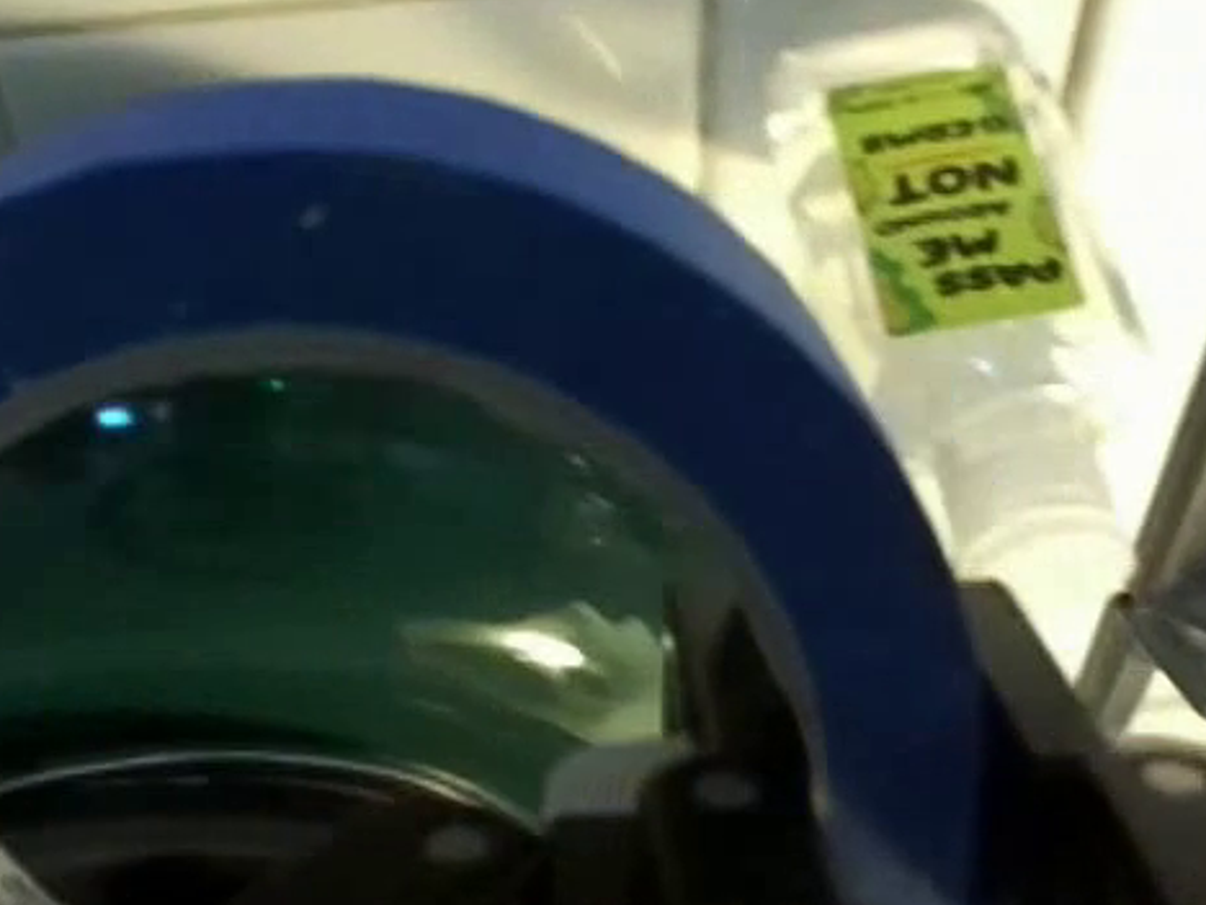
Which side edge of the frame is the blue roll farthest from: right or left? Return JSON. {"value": "right"}
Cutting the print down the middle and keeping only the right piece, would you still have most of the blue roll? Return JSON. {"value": "no"}
